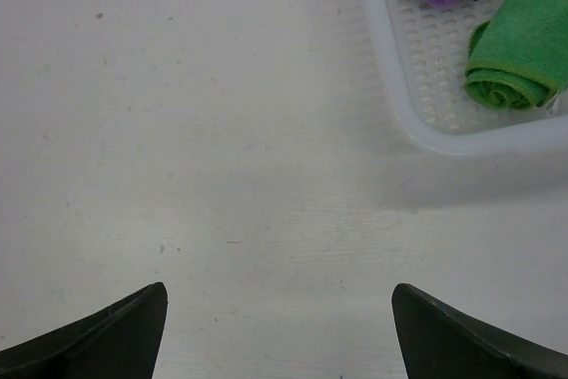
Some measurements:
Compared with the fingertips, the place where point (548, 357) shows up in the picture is lower.
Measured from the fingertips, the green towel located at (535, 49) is 249 mm away.
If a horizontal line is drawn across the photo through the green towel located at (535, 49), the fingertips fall below it.
